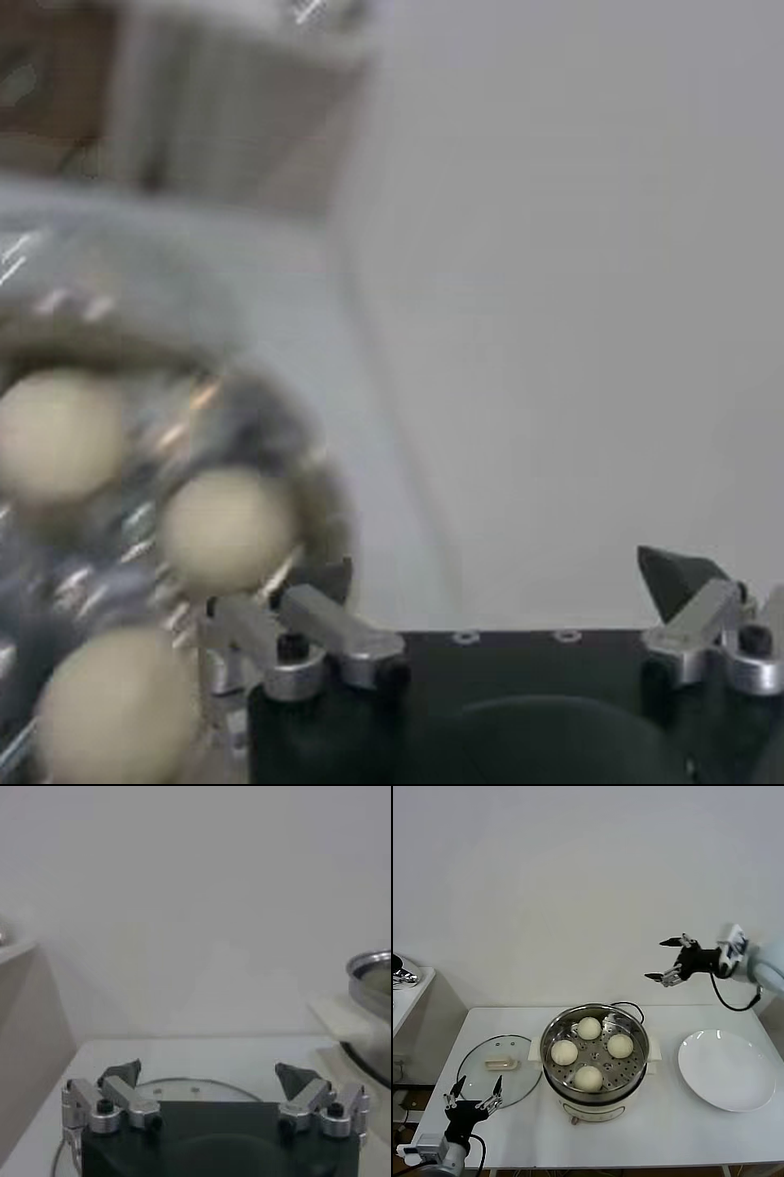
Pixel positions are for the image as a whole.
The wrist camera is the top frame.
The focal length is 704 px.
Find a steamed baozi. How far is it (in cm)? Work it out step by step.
Position in the image: (54, 433)
Edge pixels: (54, 369), (54, 503)
Size in pixels = 503 - 369 = 134 px
Physical size ≈ 8.0 cm
Depth = focal length × physical size / size in pixels = 704 × 8.0 / 134 = 42.0 cm
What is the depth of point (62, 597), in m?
0.376
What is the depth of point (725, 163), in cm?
43.7
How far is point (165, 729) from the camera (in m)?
0.325
